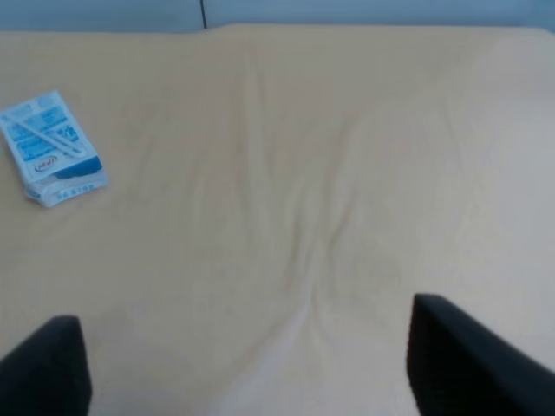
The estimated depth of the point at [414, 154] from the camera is 51.0 centimetres.
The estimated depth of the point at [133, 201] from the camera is 47.8 centimetres.
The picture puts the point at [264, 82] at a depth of 57.4 centimetres.
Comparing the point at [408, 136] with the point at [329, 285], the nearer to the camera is the point at [329, 285].
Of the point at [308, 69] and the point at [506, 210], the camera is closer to the point at [506, 210].
